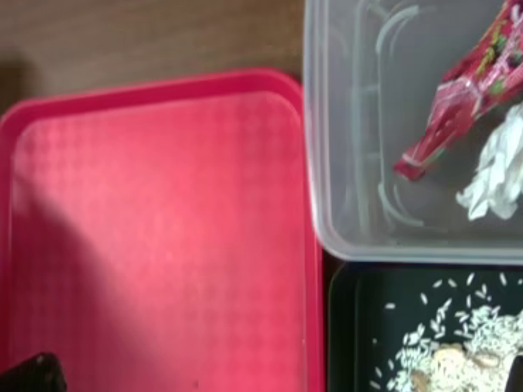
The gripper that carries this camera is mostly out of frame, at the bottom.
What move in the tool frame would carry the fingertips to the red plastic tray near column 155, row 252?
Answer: 4.0 inches to the left, 4.3 inches down and 9.4 inches forward
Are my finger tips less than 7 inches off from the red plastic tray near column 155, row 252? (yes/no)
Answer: no
